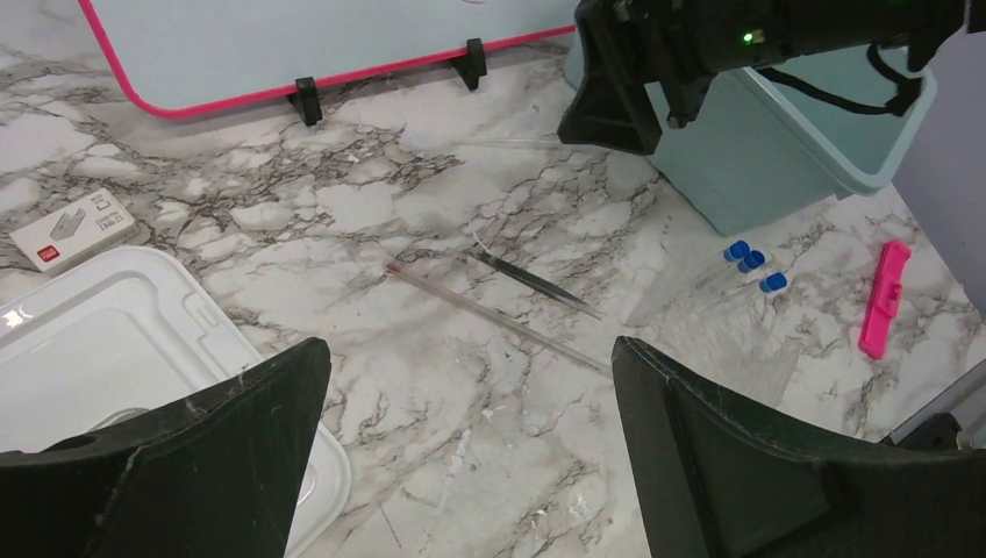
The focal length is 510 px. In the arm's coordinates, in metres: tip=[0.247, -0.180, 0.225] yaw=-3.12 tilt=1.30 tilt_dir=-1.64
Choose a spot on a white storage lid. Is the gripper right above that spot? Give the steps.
White storage lid: at (121, 340)
Going straight down, the gripper lands at: (381, 436)
Error right in the picture ≈ -0.157 m
Error up in the picture ≈ 0.047 m
Picture right, in the arm's axes = (cos(yaw), sin(yaw)) = (cos(-3.12), sin(-3.12)) = (-1.000, -0.022)
Picture up, in the arm's axes = (-sin(yaw), cos(yaw)) = (0.022, -1.000)
Move = error right · picture right + error up · picture up = -0.157 · (-1.000, -0.022) + 0.047 · (0.022, -1.000) = (0.158, -0.044) m
New position = tip + move = (0.247, -0.180) + (0.158, -0.044) = (0.405, -0.224) m
Distance to move = √(0.158² + (-0.044)²) = 0.164 m
Lined up (within 0.02 m)? 0.164 ≥ 0.02, so no
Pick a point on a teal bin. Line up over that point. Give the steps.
Teal bin: at (774, 151)
Going straight down, the gripper lands at: (381, 436)
Error right in the picture ≈ 0.270 m
Error up in the picture ≈ 0.210 m
Picture right, in the arm's axes = (cos(yaw), sin(yaw)) = (cos(-3.12), sin(-3.12)) = (-1.000, -0.022)
Picture up, in the arm's axes = (-sin(yaw), cos(yaw)) = (0.022, -1.000)
Move = error right · picture right + error up · picture up = 0.270 · (-1.000, -0.022) + 0.210 · (0.022, -1.000) = (-0.265, -0.216) m
New position = tip + move = (0.247, -0.180) + (-0.265, -0.216) = (-0.018, -0.396) m
Distance to move = √((-0.265)² + (-0.216)²) = 0.342 m
Lined up before moving (within 0.02 m)? 0.342 ≥ 0.02, so no
